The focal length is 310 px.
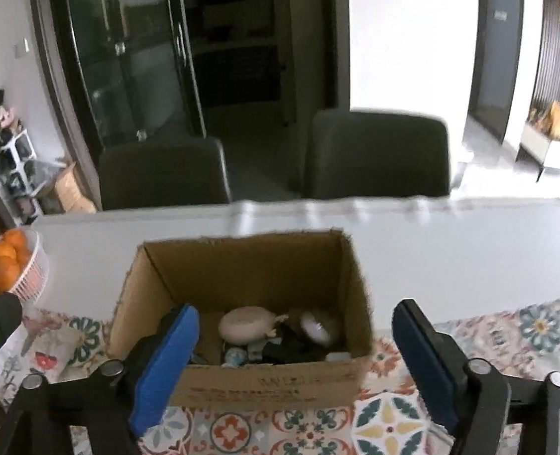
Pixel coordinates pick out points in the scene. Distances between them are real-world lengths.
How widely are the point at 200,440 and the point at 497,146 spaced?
3101 mm

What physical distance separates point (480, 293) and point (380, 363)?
0.671ft

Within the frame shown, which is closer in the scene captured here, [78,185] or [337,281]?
[337,281]

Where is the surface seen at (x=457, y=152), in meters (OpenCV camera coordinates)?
(0.922, -0.394, 1.376)

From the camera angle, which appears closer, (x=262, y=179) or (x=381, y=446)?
(x=381, y=446)

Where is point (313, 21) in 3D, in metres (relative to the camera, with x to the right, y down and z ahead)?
(0.149, -0.974, 1.206)

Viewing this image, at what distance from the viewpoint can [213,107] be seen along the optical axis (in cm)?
303.7

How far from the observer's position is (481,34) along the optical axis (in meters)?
2.34

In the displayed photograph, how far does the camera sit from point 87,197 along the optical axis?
1665 mm

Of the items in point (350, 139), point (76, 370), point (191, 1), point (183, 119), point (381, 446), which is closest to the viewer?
point (381, 446)

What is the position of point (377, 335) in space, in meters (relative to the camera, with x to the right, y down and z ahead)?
(0.128, 0.144, 0.376)

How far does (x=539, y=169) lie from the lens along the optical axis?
1.77 m

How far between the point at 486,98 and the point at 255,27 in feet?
8.53

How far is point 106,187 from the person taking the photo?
0.69m

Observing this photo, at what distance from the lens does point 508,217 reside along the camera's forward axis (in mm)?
515

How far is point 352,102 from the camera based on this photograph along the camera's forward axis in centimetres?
125.6

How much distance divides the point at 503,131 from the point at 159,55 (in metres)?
3.02

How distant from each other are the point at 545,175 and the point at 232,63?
3059 millimetres

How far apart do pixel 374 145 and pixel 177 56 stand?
3.484 feet

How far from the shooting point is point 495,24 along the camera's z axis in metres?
2.12

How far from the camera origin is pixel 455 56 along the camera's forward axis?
1051 mm

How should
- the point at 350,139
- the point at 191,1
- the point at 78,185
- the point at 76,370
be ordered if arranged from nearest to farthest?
the point at 76,370, the point at 350,139, the point at 78,185, the point at 191,1

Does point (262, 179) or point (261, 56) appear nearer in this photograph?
point (262, 179)
